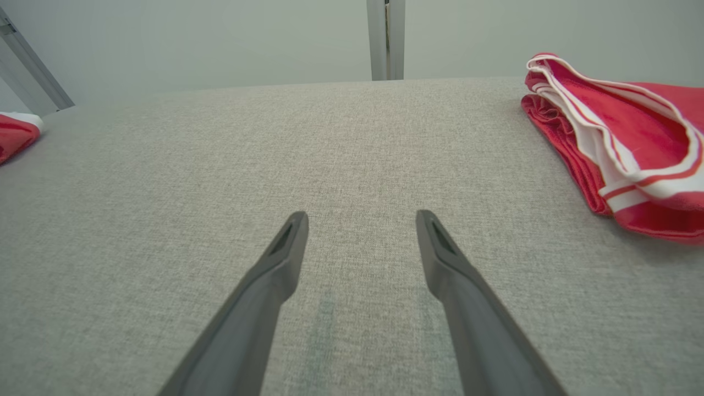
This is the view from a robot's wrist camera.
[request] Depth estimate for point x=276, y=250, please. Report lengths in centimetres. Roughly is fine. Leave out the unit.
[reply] 9
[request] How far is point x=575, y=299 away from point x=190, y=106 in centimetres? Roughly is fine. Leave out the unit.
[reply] 41
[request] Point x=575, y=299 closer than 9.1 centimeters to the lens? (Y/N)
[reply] N
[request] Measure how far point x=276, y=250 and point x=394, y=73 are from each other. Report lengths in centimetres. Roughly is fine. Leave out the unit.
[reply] 64
